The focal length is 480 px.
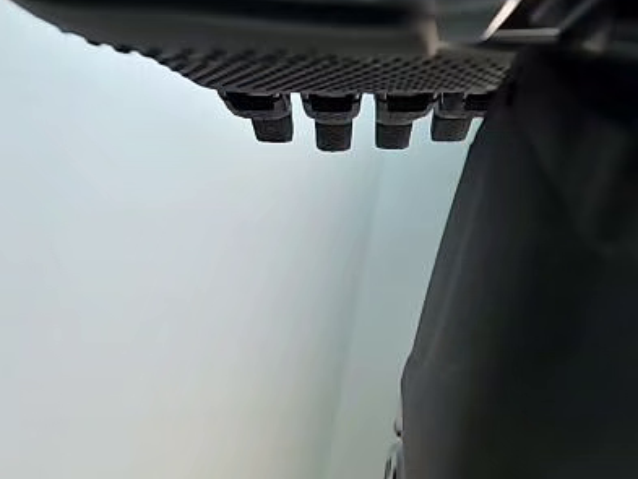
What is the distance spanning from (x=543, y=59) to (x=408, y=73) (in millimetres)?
25

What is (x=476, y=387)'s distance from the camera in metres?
0.053

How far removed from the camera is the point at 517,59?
0.052 metres

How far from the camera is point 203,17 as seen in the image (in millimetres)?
51

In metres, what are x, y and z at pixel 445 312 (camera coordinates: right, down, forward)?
(0.016, 0.009, 0.058)

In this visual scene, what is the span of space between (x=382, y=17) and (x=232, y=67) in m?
0.035

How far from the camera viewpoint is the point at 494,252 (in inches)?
2.01

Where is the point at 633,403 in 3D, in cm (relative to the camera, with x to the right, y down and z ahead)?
(3.1, 1.6, 4.6)

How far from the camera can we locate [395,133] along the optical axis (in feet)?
0.538

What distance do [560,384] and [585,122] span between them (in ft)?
0.085

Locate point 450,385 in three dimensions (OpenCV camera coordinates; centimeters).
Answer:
(1.6, 1.7, 5.6)

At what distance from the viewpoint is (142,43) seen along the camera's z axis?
2.29 inches

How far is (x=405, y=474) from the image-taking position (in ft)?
0.218

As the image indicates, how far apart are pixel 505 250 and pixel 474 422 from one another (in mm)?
19

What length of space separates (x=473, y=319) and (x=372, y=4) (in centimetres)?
3.5

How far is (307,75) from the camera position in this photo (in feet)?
0.256

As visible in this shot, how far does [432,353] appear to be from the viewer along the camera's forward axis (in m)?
0.061

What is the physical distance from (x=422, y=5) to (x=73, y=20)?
3.8 cm
